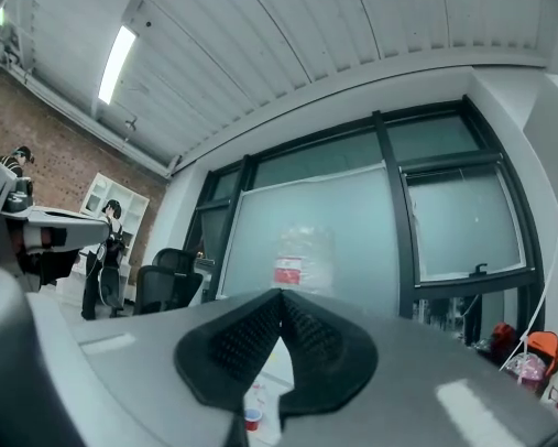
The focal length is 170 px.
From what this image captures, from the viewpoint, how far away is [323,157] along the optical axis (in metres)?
1.622

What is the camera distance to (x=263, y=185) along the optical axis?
2.002 m

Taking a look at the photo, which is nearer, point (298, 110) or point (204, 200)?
point (298, 110)

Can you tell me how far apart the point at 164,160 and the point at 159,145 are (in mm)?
480

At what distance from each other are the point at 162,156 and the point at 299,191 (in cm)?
307.1

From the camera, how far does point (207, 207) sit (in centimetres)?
226.2

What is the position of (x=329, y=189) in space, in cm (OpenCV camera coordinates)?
(43.7, -28.6, 136.7)

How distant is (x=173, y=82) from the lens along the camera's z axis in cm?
134.3

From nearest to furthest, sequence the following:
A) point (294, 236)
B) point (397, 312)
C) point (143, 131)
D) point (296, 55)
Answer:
point (294, 236) → point (397, 312) → point (296, 55) → point (143, 131)

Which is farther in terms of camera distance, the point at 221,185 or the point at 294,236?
the point at 221,185

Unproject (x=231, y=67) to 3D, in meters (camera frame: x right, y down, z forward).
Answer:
(-0.493, -1.559, 1.224)

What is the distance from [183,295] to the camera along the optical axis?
1092 millimetres

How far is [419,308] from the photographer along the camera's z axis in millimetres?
731

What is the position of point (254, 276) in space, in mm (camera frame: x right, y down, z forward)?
(-225, 499, 1511)

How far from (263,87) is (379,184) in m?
1.524

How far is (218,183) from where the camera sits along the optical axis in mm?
2649

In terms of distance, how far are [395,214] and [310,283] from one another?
30.78 inches

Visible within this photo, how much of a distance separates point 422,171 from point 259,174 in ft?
5.886

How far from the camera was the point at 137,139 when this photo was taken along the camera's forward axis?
2.312 metres

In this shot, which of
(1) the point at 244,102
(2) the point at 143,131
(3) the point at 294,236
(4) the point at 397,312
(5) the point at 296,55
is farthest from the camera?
(2) the point at 143,131

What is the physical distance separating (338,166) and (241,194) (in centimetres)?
117.9

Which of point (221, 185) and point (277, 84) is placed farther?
point (221, 185)

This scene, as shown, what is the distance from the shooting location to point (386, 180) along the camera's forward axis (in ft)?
3.632
